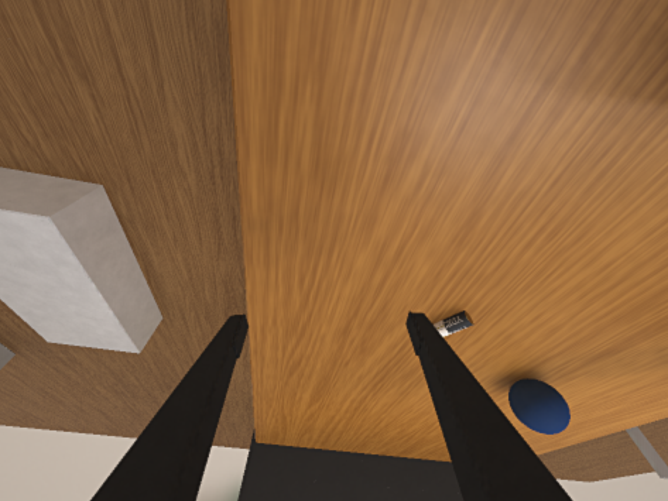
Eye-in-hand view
| measured depth of the battery located at column 454, row 323 | 23 cm |
| range the ball located at column 538, row 407 to the spot at column 431, row 124 | 33 cm |
| point-to-point distance the battery located at column 454, row 323–the spot at column 103, row 309 | 127 cm |
| depth reading for the spot at column 40, row 232 | 71 cm |
| dist the spot at column 30, row 68 to the spot at column 40, row 232 | 44 cm |
